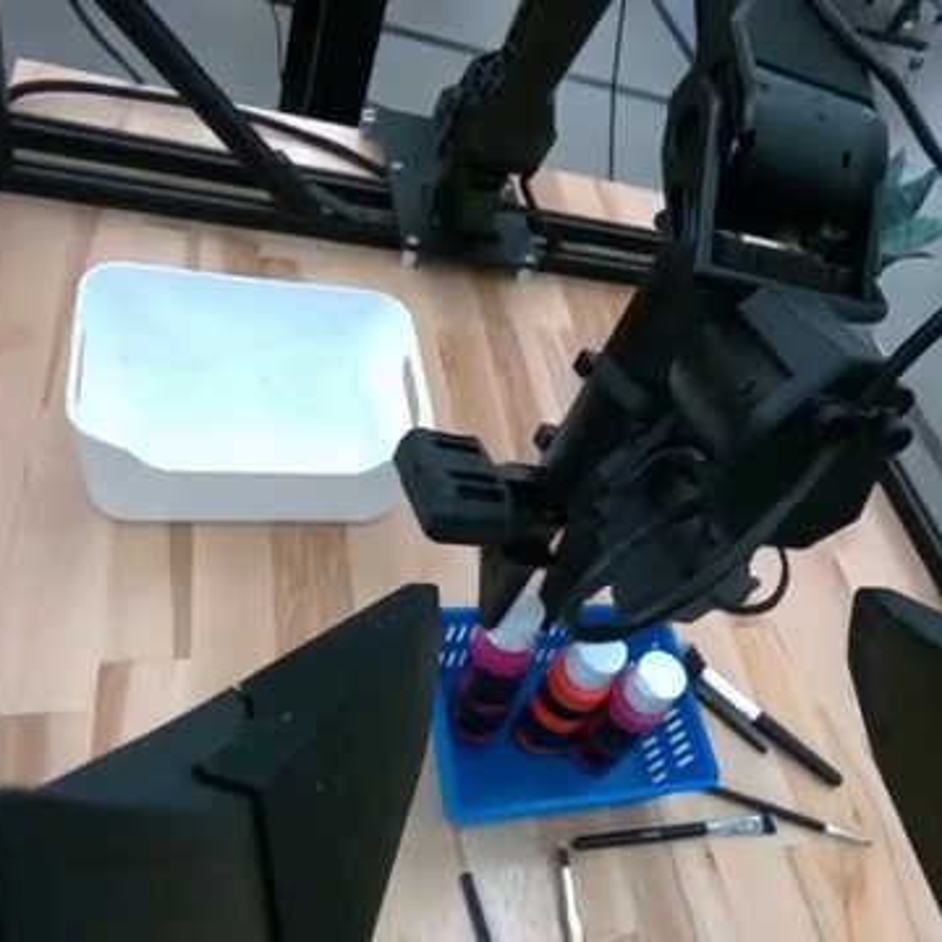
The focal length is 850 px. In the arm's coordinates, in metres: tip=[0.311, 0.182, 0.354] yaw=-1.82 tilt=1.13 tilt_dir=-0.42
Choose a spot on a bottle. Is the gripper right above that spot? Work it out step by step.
Bottle: at (582, 671)
Spot straight below the gripper: below the picture
Error right in the picture ≈ 0.093 m
Error up in the picture ≈ 0.160 m
Picture right, in the arm's axes = (cos(yaw), sin(yaw)) = (cos(-1.82), sin(-1.82)) = (-0.247, -0.969)
Picture up, in the arm's axes = (-sin(yaw), cos(yaw)) = (0.969, -0.247)
Move = error right × picture right + error up × picture up = 0.093 × (-0.247, -0.969) + 0.160 × (0.969, -0.247) = (0.132, -0.130) m
New position = tip + move = (0.311, 0.182) + (0.132, -0.130) = (0.443, 0.052) m
Distance to move = √(0.132² + (-0.130)²) = 0.185 m
Lined up (within 0.02 m)? 0.185 ≥ 0.02, so no
